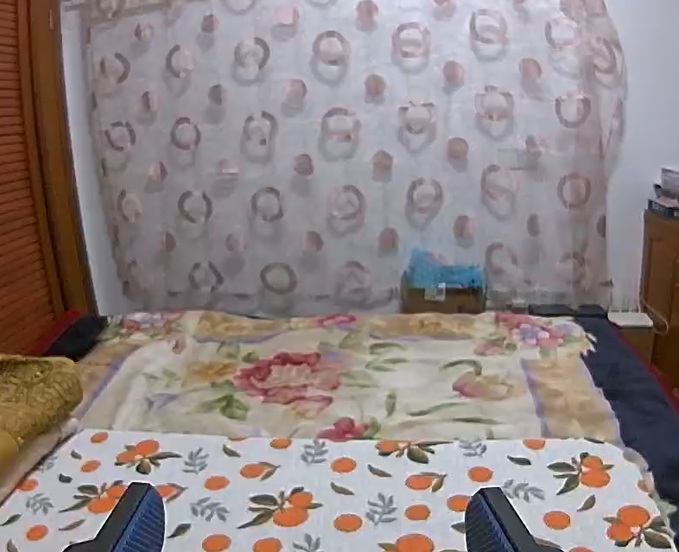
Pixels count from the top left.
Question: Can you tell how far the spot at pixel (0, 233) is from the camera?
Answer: About 1142 millimeters.

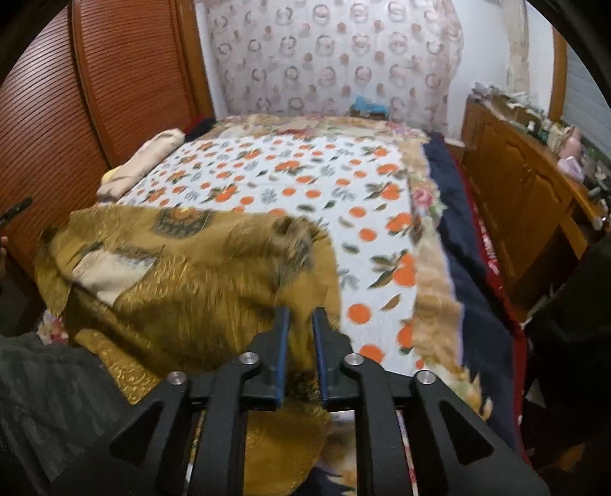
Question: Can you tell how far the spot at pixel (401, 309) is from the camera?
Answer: About 199 millimeters.

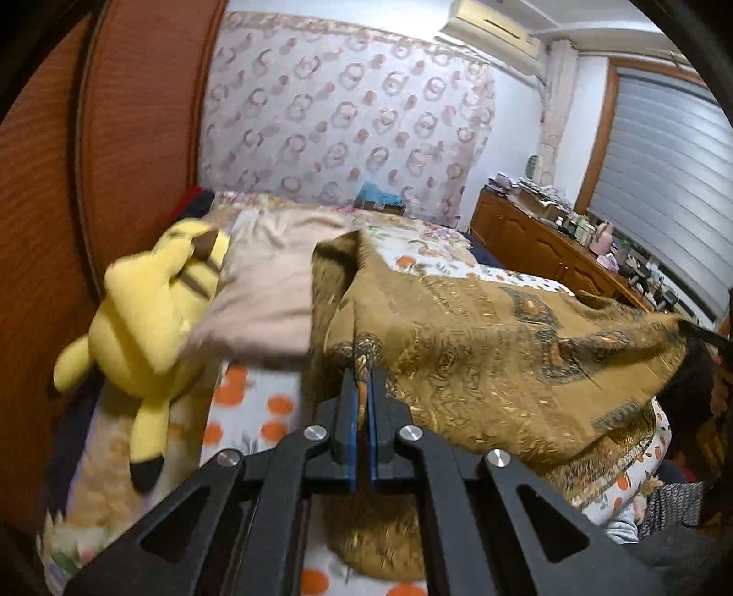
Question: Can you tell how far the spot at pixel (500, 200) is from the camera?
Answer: About 1993 millimeters.

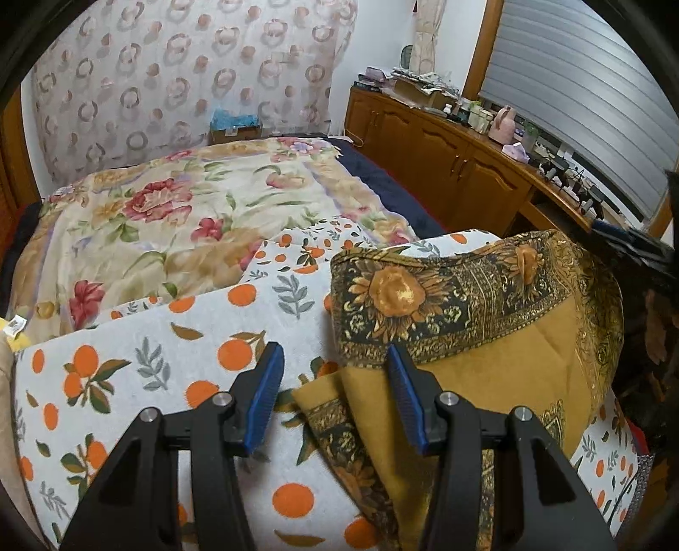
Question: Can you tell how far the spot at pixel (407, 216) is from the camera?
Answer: About 798 millimeters.

